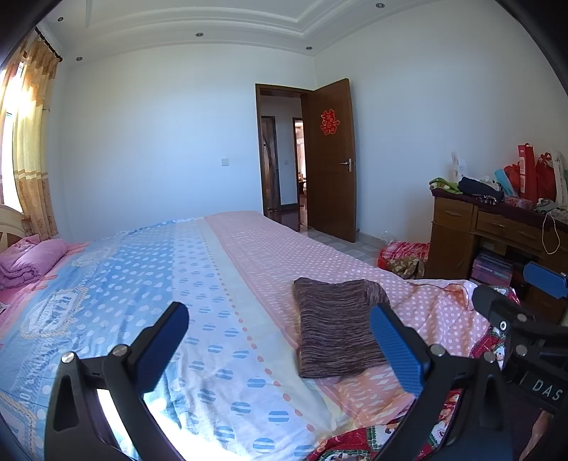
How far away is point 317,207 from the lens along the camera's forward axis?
2903 mm

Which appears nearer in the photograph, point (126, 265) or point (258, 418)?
point (258, 418)

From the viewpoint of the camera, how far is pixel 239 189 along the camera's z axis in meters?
2.39

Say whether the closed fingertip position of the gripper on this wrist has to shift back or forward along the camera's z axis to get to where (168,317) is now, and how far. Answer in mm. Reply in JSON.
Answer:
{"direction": "back", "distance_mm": 45}

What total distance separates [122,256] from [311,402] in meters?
0.96

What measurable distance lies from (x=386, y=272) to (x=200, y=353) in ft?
1.77

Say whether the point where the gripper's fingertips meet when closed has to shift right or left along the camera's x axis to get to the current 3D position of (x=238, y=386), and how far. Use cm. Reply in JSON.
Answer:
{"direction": "left", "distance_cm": 6.1}

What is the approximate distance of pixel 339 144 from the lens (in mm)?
2242

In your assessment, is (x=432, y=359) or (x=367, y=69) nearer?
(x=432, y=359)

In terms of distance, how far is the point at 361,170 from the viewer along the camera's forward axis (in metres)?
2.17

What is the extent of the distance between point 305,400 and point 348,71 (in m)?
2.83

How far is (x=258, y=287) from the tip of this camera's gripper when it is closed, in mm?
452

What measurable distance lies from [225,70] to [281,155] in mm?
2336

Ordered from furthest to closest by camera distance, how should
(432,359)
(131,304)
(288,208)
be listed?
(288,208)
(131,304)
(432,359)

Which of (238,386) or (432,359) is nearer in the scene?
(432,359)

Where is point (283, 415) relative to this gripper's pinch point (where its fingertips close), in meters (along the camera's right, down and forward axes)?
(0.009, 0.211, 0.107)

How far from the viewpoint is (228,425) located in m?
0.22

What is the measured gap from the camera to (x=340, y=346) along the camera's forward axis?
13.11 inches

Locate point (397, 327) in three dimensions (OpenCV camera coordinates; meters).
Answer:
(0.051, 0.036, 0.078)

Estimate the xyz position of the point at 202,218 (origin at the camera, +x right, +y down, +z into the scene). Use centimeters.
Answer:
(-53.3, -17.3, 147.9)

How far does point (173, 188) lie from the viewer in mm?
2053

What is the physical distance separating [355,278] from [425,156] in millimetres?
1588

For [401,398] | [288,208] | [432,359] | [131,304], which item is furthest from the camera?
[288,208]

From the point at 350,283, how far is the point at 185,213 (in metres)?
2.09

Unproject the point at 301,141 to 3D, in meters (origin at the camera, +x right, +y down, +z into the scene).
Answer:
(0.504, -2.131, 4.237)

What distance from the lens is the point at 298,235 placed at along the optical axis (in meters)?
0.98

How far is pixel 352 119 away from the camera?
1973 millimetres
